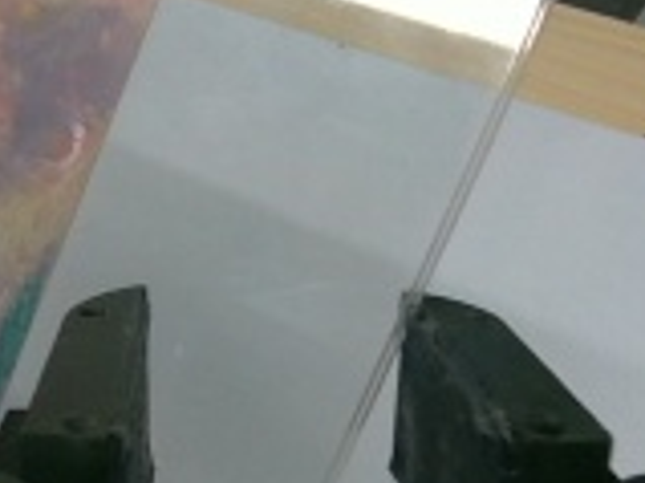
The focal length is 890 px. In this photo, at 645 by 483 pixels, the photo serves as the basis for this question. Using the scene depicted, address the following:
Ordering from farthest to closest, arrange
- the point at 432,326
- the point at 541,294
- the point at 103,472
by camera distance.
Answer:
1. the point at 541,294
2. the point at 432,326
3. the point at 103,472

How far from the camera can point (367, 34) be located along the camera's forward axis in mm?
126

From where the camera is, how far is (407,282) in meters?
0.101

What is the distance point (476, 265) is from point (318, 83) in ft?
0.645

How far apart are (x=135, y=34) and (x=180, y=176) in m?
0.024

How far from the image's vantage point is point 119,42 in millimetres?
137

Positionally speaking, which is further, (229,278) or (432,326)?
(229,278)

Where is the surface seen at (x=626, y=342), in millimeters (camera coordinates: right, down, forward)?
(95, 33, 293)

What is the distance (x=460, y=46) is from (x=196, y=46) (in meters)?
0.039

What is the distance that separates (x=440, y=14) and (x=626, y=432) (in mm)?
187

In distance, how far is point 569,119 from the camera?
1.187 feet

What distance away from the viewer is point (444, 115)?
12.2cm

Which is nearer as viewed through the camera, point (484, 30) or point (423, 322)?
point (423, 322)

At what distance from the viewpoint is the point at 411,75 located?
0.124m

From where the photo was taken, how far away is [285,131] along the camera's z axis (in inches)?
5.07

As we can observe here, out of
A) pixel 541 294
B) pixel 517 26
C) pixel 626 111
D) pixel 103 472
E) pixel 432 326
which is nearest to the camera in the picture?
pixel 103 472

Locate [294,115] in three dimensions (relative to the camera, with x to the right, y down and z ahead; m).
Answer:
(-0.004, -0.018, 0.128)

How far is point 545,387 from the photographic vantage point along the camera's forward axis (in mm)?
82

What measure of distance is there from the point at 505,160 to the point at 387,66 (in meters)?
0.231

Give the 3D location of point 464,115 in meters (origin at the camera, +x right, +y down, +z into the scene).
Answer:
(0.018, -0.016, 0.121)

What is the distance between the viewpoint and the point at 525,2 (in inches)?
4.74

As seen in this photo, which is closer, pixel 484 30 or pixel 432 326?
pixel 432 326

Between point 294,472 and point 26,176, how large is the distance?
6.4 cm
